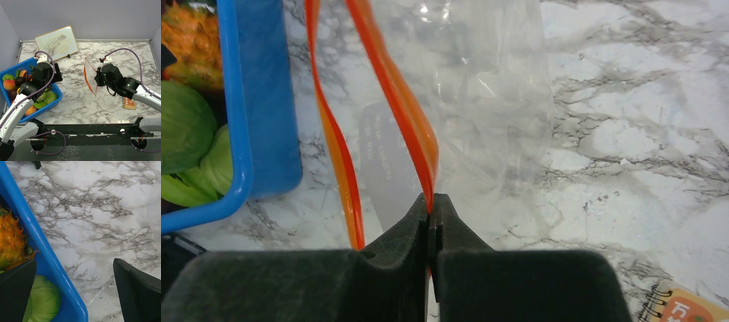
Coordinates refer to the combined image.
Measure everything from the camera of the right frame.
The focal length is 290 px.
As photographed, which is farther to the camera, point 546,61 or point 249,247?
point 249,247

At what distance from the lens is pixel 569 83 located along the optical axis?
34.5 cm

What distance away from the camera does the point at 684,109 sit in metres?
0.317

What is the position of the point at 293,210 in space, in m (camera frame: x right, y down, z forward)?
(-0.213, 0.065, 0.400)

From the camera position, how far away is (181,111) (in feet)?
0.967

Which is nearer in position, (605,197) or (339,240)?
(605,197)

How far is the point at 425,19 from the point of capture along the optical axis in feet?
1.285

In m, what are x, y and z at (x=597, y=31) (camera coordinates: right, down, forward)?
(0.181, -0.157, 0.345)

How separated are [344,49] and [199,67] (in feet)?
0.552

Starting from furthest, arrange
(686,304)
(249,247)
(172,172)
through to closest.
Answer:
(249,247), (172,172), (686,304)

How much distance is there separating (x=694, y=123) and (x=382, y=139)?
0.363 metres

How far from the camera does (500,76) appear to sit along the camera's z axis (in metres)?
0.362

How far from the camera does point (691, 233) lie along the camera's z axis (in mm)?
303

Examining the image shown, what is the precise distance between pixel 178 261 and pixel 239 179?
0.268 metres

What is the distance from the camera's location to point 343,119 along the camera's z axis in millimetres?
399

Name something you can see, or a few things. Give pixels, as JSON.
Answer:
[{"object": "orange-red zipper", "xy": [409, 107]}]

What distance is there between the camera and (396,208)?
37.1 cm

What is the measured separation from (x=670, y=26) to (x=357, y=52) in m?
0.392
